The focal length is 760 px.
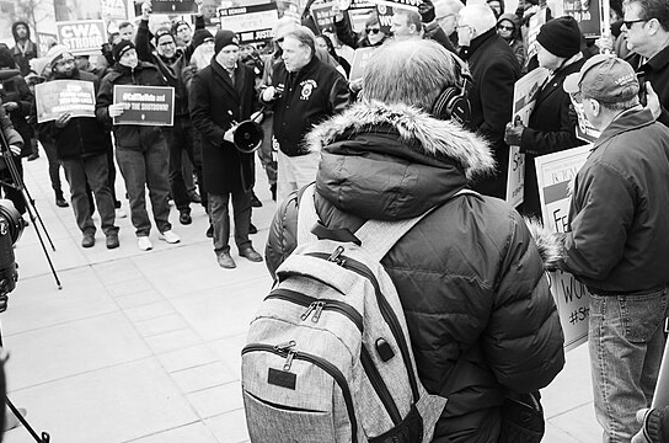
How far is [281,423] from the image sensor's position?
205 cm

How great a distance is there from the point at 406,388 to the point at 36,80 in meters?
10.4

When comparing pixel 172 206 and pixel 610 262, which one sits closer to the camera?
pixel 610 262

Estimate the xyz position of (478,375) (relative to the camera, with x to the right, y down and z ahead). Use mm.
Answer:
(449, 478, 2354)

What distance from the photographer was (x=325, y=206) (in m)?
2.30

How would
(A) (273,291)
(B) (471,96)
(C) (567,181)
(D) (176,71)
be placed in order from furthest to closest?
(D) (176,71) > (B) (471,96) > (C) (567,181) > (A) (273,291)

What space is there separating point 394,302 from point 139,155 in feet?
22.6

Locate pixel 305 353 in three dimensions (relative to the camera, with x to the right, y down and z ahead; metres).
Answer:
(-0.07, 0.34, 1.98)

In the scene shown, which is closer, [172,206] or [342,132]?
[342,132]

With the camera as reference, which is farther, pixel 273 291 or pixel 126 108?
pixel 126 108

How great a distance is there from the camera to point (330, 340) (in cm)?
196

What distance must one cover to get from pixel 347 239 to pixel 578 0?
5.26 metres

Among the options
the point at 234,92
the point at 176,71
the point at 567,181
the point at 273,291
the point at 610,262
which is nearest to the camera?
the point at 273,291

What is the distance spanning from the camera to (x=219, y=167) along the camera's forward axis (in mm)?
7568

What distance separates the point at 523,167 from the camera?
586cm

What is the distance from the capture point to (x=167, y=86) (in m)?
8.34

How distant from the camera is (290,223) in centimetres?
249

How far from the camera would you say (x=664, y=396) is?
1938 millimetres

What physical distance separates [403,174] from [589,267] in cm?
131

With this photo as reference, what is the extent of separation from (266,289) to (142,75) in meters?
2.94

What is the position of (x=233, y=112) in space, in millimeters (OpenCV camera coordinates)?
(-1020, -1098, 7631)

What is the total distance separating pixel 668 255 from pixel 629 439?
2.71 ft

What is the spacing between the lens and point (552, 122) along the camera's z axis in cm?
537
